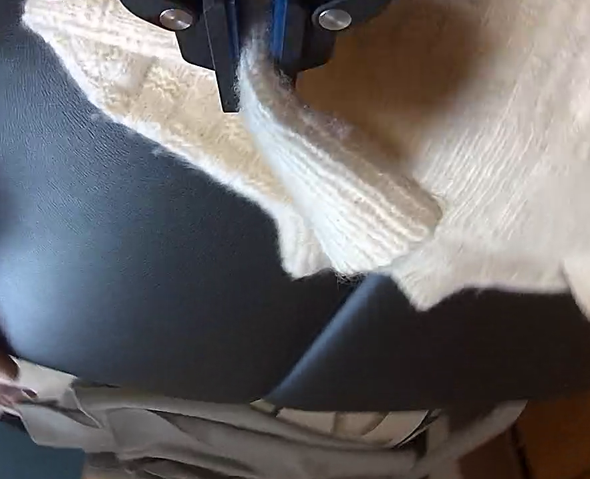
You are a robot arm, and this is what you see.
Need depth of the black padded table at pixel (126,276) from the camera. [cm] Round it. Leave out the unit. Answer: 27
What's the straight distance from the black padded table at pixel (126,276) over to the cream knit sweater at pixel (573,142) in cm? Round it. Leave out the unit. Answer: 30
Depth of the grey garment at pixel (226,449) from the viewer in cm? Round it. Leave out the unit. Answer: 67
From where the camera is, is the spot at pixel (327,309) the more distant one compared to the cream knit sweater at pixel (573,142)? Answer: yes
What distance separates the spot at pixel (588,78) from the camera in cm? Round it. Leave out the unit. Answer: 17
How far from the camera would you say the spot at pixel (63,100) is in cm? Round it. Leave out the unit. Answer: 18
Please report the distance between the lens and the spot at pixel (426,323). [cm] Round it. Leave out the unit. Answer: 35
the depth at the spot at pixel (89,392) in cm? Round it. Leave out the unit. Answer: 55
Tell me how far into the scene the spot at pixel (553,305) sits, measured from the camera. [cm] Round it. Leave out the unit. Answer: 37
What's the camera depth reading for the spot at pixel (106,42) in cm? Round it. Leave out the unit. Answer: 14
